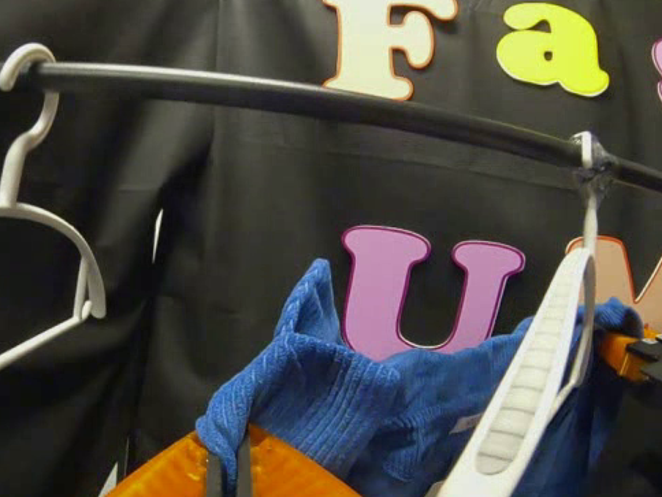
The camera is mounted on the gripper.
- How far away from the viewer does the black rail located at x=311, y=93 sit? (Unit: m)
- 0.195 meters.
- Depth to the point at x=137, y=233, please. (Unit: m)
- 0.690 meters.
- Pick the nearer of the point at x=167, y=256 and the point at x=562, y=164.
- The point at x=562, y=164.
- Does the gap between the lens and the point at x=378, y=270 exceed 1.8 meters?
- Nope.
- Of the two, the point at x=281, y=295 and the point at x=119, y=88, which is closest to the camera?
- The point at x=119, y=88.
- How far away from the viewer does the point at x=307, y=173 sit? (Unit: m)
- 0.781 meters.
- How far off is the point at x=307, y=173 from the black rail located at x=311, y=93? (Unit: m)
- 0.591 meters.
